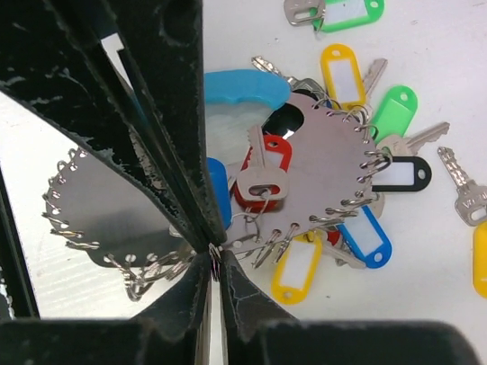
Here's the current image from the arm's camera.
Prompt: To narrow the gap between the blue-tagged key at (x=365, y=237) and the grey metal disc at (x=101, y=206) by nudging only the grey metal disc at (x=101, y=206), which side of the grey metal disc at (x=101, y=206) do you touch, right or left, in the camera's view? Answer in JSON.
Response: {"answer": "left"}

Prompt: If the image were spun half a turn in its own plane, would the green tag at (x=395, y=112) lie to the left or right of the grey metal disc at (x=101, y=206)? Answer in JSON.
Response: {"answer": "left"}

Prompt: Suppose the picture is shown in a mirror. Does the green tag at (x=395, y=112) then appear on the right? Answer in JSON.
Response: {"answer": "no"}

